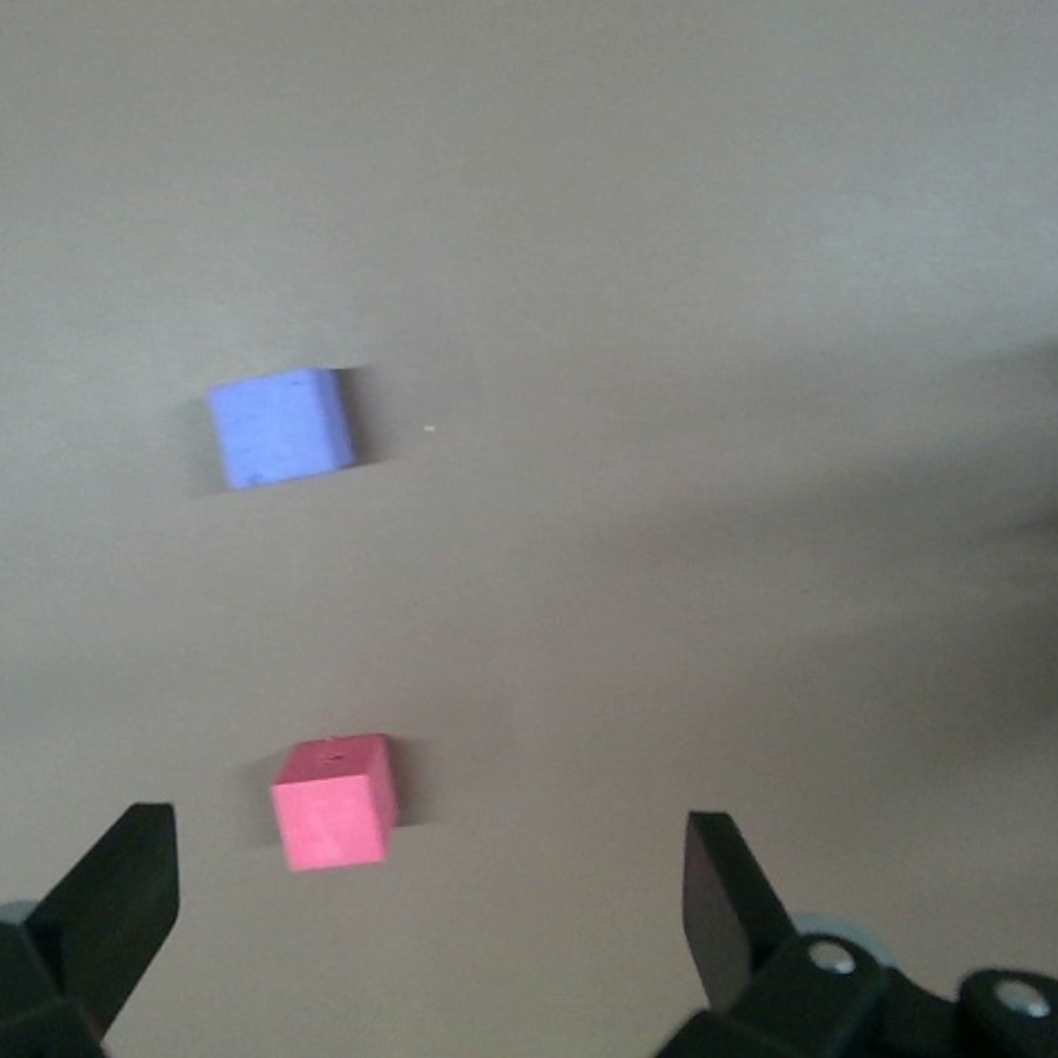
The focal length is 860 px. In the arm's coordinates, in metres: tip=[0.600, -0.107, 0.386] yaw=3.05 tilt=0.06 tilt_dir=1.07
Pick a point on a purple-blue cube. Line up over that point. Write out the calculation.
Purple-blue cube: at (281, 427)
Where the gripper would land: (487, 541)
Offset right in the image ≈ -0.112 m
Offset up in the image ≈ 0.075 m
Image right, in the arm's axes = (cos(yaw), sin(yaw)) = (cos(3.05), sin(3.05)) = (-0.996, 0.091)
Image up, in the arm's axes = (-sin(yaw), cos(yaw)) = (-0.091, -0.996)
Move = offset right * image right + offset up * image up = -0.112 * (-0.996, 0.091) + 0.075 * (-0.091, -0.996) = (0.105, -0.085) m
Goal = tip + move = (0.600, -0.107) + (0.105, -0.085) = (0.705, -0.192) m
Distance to move = sqrt(0.105^2 + (-0.085)^2) = 0.135 m
Lined up before moving (within 0.02 m)? 0.135 >= 0.02, so no
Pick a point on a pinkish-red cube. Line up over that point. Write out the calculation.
Pinkish-red cube: at (334, 803)
Where the gripper would land: (487, 541)
Offset right in the image ≈ -0.094 m
Offset up in the image ≈ -0.154 m
Image right, in the arm's axes = (cos(yaw), sin(yaw)) = (cos(3.05), sin(3.05)) = (-0.996, 0.091)
Image up, in the arm's axes = (-sin(yaw), cos(yaw)) = (-0.091, -0.996)
Move = offset right * image right + offset up * image up = -0.094 * (-0.996, 0.091) + (-0.154) * (-0.091, -0.996) = (0.108, 0.145) m
Goal = tip + move = (0.600, -0.107) + (0.108, 0.145) = (0.708, 0.038) m
Distance to move = sqrt(0.108^2 + 0.145^2) = 0.181 m
Lined up before moving (within 0.02 m)? 0.181 >= 0.02, so no
